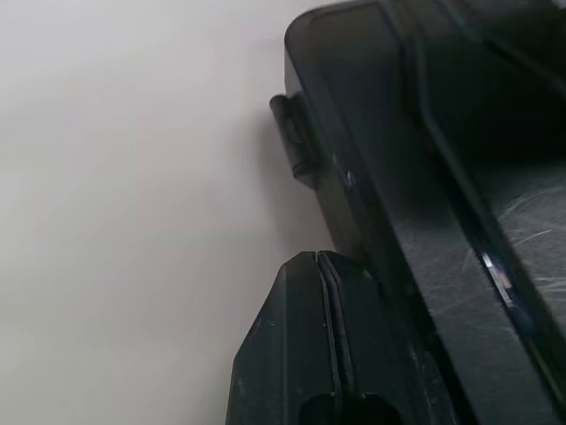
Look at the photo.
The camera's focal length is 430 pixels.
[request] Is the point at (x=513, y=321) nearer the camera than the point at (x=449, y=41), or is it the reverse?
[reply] The point at (x=513, y=321).
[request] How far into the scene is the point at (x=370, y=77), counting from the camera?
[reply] 103 millimeters.
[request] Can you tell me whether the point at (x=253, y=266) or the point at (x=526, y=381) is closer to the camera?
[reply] The point at (x=526, y=381).
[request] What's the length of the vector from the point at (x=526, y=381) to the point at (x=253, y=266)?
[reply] 61 millimeters.
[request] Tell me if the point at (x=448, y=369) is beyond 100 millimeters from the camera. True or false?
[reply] False.
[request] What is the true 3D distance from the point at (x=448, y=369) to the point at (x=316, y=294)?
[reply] 24 millimeters.
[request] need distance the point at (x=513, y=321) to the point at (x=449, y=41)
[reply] 72 millimeters.
